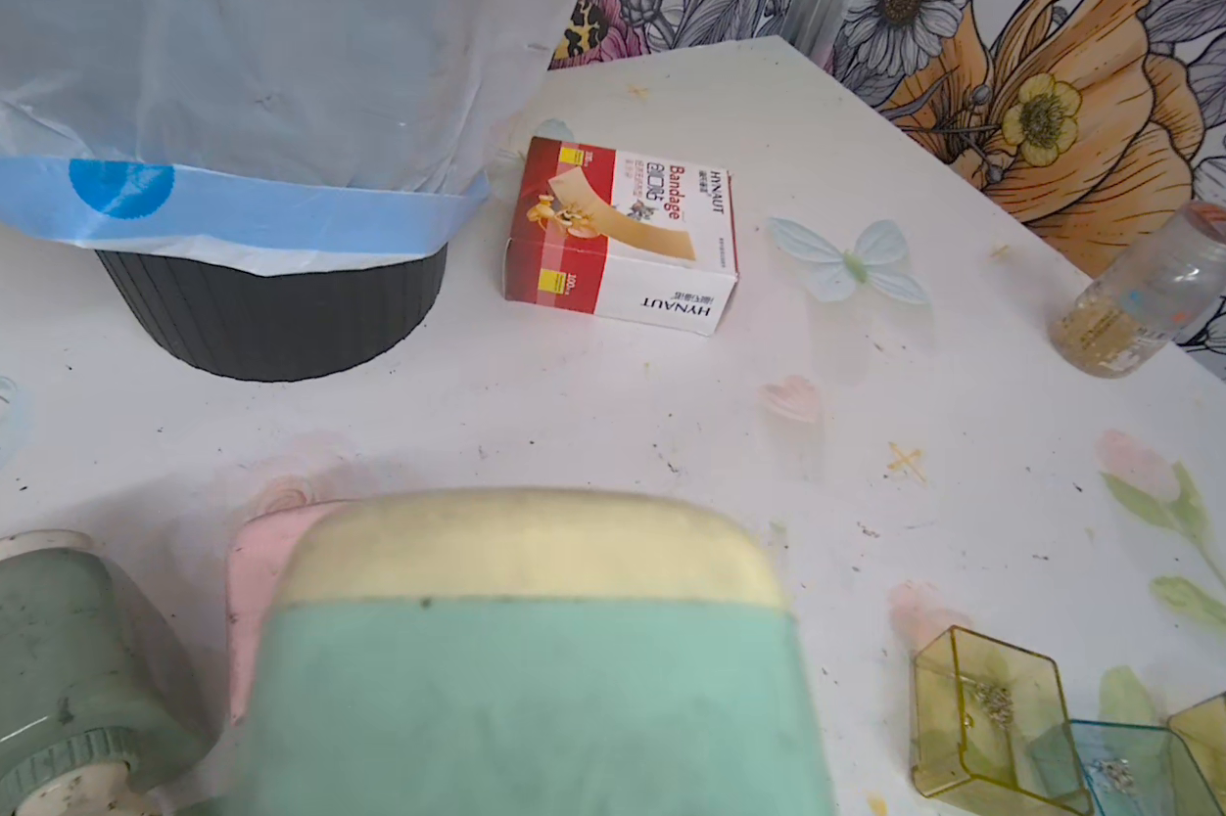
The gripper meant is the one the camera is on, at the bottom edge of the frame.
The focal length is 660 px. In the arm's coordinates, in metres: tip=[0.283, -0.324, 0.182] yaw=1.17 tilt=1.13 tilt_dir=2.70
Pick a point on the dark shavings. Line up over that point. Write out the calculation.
Dark shavings: at (668, 465)
Where the gripper would land: (532, 794)
Gap right in the image ≈ 0.087 m
Gap up in the image ≈ 0.178 m
Image right, in the arm's axes = (cos(yaw), sin(yaw)) = (cos(1.17), sin(1.17)) = (0.390, 0.921)
Image up, in the arm's axes = (-sin(yaw), cos(yaw)) = (-0.921, 0.390)
Move = gap right × image right + gap up × image up = 0.087 × (0.390, 0.921) + 0.178 × (-0.921, 0.390) = (-0.130, 0.150) m
Goal = tip + move = (0.283, -0.324) + (-0.130, 0.150) = (0.153, -0.174) m
Distance to move = √((-0.130)² + 0.150²) = 0.198 m
Lined up already (within 0.02 m)? 0.198 ≥ 0.02, so no
